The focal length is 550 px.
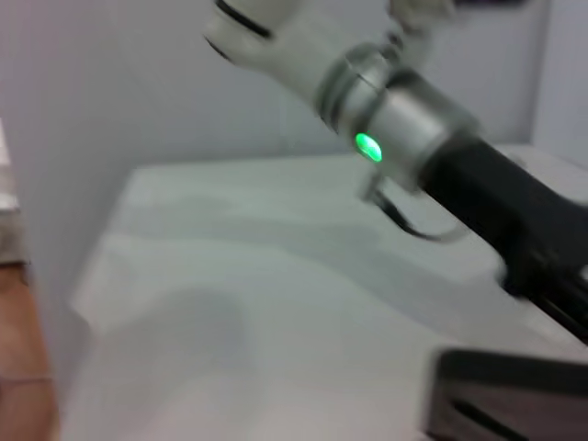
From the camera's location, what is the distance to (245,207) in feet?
2.147

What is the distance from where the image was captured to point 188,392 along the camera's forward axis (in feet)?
1.156

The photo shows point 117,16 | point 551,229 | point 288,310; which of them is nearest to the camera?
point 551,229

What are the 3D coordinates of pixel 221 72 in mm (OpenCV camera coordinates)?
(-109, -210, 780)

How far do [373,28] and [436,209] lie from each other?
30.7cm

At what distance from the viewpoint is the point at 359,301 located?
454 millimetres

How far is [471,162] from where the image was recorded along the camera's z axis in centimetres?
34.9

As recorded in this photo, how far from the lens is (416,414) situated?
333mm

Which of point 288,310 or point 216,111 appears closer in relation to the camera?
point 288,310

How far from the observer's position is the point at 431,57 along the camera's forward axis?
83.0 cm

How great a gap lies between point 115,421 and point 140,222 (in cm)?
31.0

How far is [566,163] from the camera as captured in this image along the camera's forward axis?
2.677 feet

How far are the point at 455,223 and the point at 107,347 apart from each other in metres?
0.382

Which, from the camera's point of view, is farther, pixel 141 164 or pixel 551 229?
pixel 141 164

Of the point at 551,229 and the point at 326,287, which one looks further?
the point at 326,287

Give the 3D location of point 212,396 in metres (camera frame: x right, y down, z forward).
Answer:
(-0.055, 0.109, 0.350)

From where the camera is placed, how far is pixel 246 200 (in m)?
0.674

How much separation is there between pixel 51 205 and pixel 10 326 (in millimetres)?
1083

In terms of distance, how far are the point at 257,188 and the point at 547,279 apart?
455mm

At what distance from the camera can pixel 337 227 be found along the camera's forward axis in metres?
0.601

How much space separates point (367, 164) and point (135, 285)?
0.434 metres

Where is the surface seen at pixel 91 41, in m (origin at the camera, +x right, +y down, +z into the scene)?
(-0.272, -0.236, 0.732)

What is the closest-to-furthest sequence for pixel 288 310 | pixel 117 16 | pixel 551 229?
pixel 551 229 → pixel 288 310 → pixel 117 16
